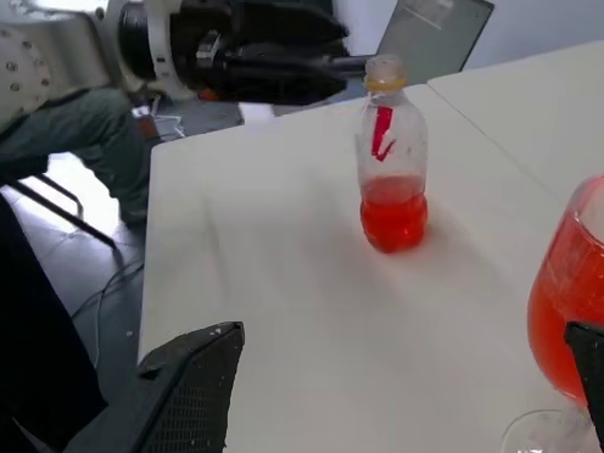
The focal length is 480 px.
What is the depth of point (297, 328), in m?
0.383
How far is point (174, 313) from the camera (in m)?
0.407
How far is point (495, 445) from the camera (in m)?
0.298
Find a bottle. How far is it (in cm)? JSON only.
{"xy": [392, 134], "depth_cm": 36.1}
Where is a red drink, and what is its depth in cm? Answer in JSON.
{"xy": [392, 199], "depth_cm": 39.6}
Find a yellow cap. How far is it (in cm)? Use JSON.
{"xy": [384, 70], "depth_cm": 33.6}
